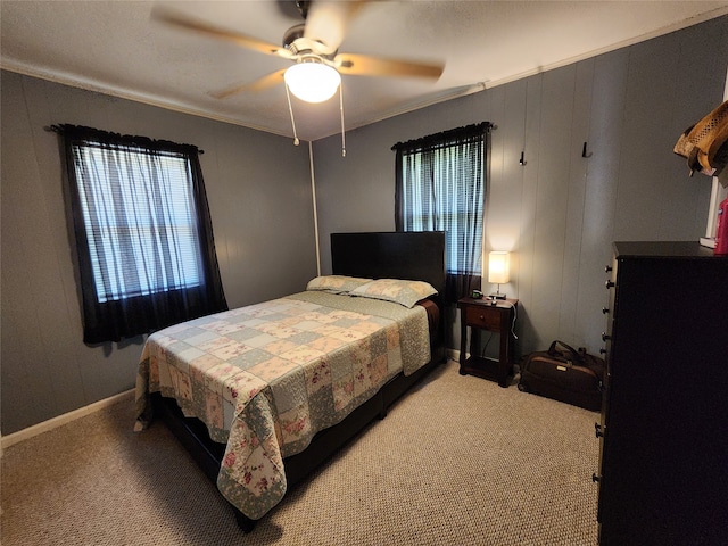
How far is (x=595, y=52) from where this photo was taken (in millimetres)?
2057

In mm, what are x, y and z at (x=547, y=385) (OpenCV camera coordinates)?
(1424, 869, 2268)

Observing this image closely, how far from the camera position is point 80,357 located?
234 cm

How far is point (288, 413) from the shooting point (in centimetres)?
147

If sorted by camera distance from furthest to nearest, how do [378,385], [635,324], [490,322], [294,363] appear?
[490,322]
[378,385]
[294,363]
[635,324]

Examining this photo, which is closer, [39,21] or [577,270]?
[39,21]

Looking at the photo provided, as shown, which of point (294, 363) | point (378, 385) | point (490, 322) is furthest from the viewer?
point (490, 322)

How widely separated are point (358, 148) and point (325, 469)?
3.14 metres

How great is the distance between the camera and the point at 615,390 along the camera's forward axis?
103 centimetres

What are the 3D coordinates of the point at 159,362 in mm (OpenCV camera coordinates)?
(-1364, 597, 1954)

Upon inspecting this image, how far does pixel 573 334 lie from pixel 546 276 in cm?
52

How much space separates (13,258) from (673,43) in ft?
15.0

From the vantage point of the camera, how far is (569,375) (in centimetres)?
216

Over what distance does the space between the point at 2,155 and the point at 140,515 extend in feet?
8.04

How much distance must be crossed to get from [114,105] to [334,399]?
2899 millimetres

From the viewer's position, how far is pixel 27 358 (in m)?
2.12

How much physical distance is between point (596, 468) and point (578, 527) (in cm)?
45

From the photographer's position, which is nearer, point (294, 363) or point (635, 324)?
point (635, 324)

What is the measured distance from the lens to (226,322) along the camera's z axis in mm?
2311

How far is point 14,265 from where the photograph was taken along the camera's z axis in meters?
2.03

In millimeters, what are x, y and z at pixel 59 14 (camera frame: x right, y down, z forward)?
(-1621, -1379, 1559)

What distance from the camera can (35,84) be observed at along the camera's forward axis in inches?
80.9
